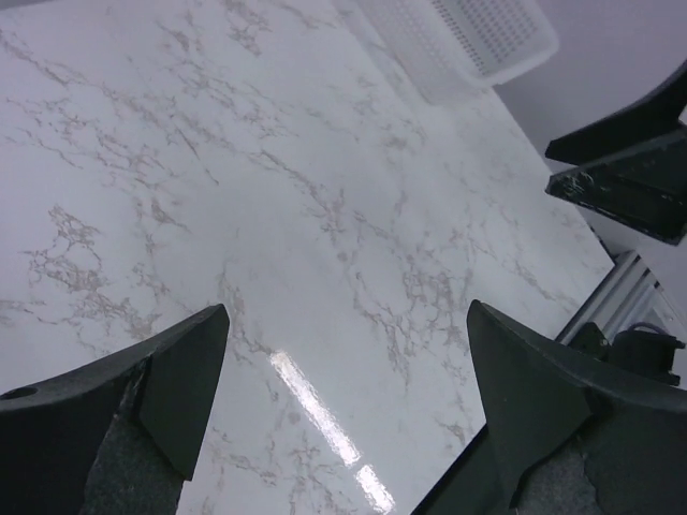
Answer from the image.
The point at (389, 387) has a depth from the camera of 50.0cm.
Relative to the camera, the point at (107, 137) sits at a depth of 45.0cm.
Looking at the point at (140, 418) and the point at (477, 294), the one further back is the point at (477, 294).
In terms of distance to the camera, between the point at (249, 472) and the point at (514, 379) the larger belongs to the point at (249, 472).
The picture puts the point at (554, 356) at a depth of 9.5cm.
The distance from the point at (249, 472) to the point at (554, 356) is 40.0cm.
